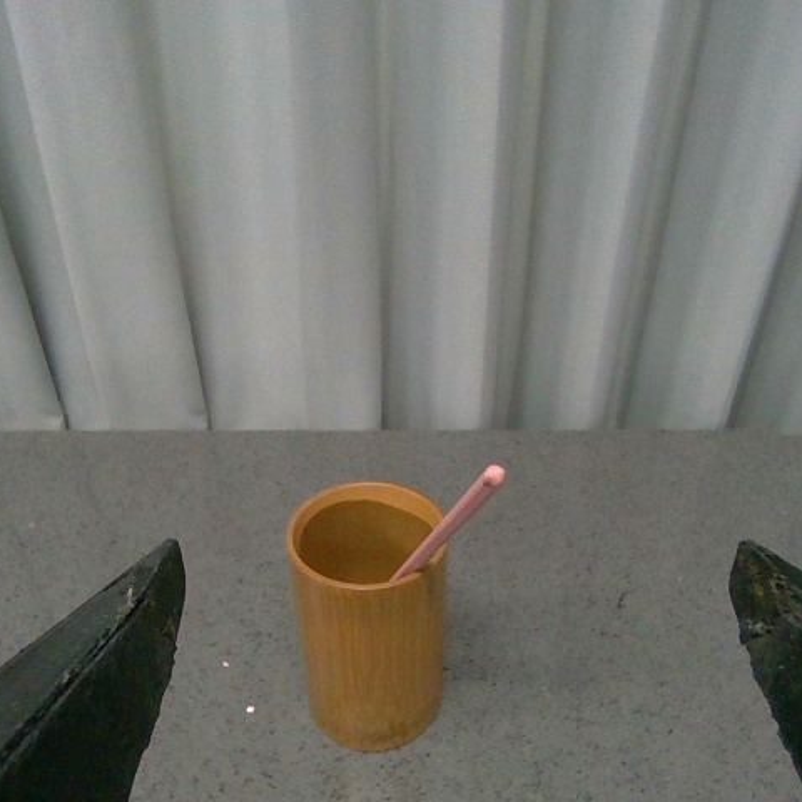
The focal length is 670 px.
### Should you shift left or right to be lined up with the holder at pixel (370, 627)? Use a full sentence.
To grasp the holder at pixel (370, 627), the jaws have to slide left.

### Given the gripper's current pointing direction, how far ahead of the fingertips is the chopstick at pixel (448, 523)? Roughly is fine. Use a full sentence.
The axial distance from the jaws to the chopstick at pixel (448, 523) is 5in.

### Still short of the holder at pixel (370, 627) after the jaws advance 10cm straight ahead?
yep

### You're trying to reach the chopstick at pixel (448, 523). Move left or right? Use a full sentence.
Relative to the gripper, the chopstick at pixel (448, 523) is on the right.

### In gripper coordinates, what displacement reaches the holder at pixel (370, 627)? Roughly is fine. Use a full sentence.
Measured from the fingertips in the end effector's frame, the holder at pixel (370, 627) lies 1in left, 7in down and 6in forward.

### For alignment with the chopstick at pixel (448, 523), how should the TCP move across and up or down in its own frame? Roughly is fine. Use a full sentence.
The alignment correction needed for the chopstick at pixel (448, 523) in the gripper frame is 1in right and 4in down.

